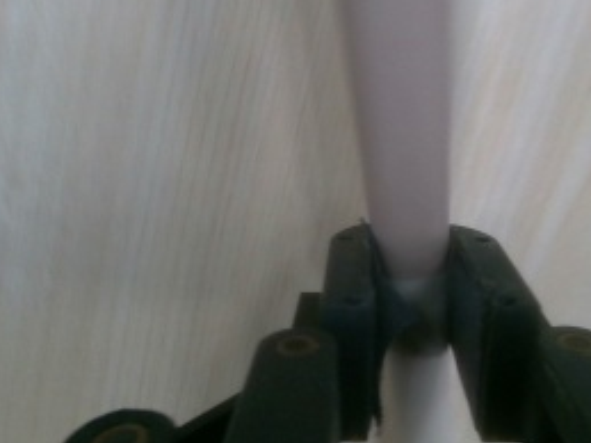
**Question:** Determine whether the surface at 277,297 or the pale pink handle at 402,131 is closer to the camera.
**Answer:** pale pink handle at 402,131

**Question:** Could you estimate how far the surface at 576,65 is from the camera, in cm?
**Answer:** 10.9

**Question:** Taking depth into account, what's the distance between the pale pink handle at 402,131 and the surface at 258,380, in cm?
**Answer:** 4.1

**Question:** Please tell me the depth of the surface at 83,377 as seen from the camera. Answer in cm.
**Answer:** 13.2

